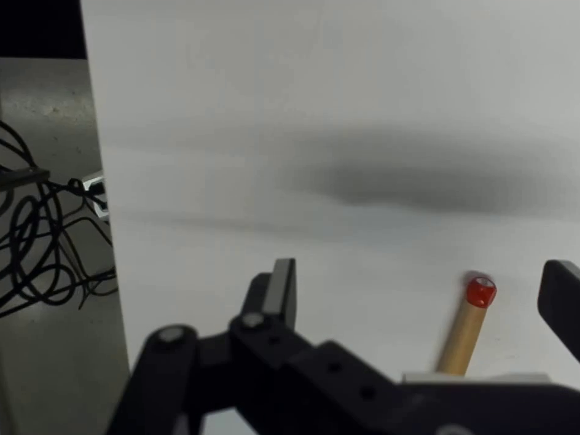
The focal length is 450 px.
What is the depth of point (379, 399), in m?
0.083
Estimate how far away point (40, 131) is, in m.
1.196
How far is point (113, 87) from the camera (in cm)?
24.0
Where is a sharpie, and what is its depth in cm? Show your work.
Location: (461, 337)
Opposite edges: (452, 320), (480, 331)
Apparent span = sqrt((480 - 452)^2 + (331 - 320)^2) = 30 px
True span ≈ 1.5 cm
Distance from the camera = focal length * true span / apparent span = 450 * 1.5 / 30 = 22.5 cm
